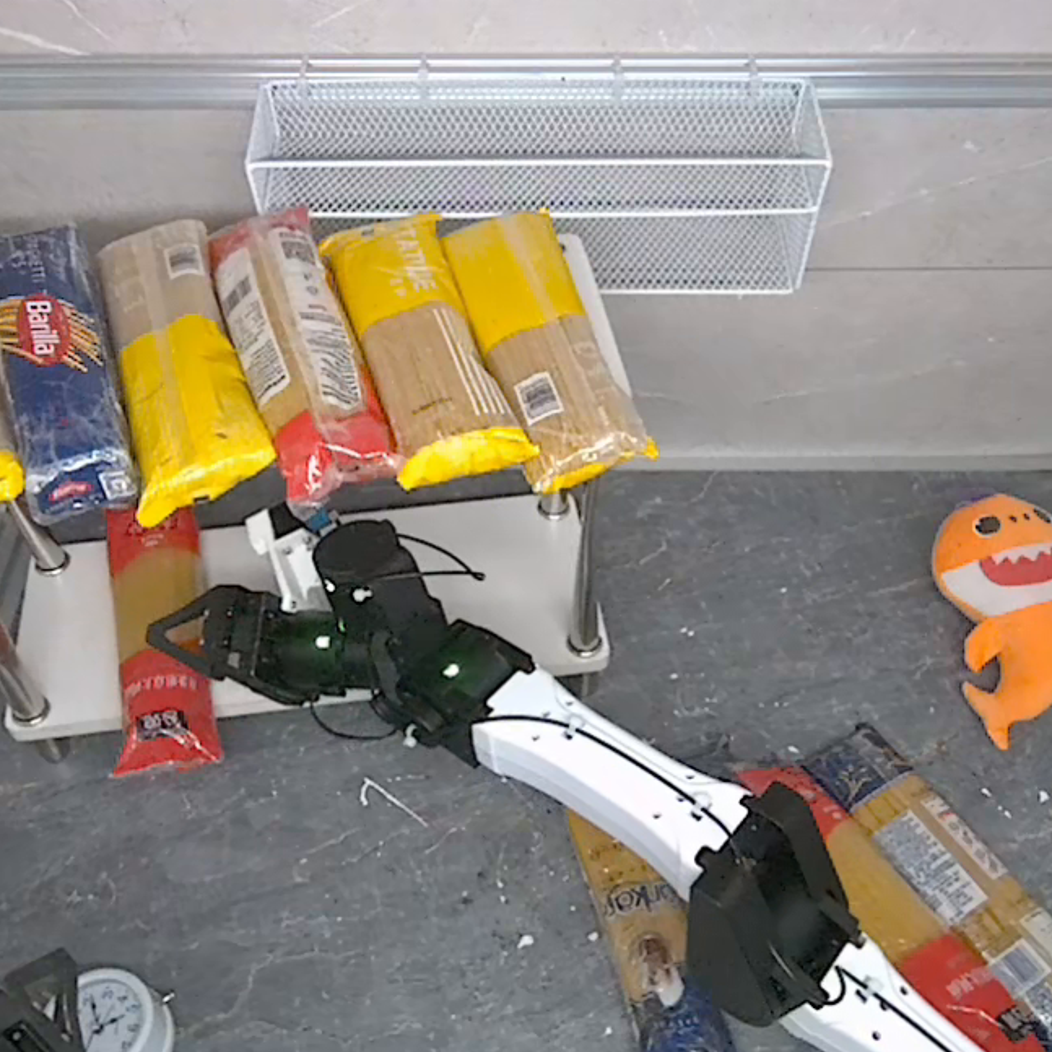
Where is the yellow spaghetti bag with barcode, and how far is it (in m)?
(568, 402), 0.739 m
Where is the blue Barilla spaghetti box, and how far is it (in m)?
(72, 433), 0.709 m
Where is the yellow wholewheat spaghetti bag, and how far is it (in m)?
(430, 365), 0.762 m
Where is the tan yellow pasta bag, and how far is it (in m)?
(195, 421), 0.729 m
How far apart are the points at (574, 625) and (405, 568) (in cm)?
24.3
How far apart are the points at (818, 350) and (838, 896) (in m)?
0.61
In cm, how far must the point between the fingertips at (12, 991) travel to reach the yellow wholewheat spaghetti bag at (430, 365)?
43.5
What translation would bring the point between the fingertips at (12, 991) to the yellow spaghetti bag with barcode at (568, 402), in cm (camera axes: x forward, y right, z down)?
10.8, 30.1, -32.9
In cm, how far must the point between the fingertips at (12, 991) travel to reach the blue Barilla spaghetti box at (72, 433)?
31.6
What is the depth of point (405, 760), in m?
1.01
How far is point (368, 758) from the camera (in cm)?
101.3
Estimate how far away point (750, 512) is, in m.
1.20
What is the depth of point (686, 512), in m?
1.20
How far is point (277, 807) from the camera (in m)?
0.99
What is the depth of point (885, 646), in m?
1.09
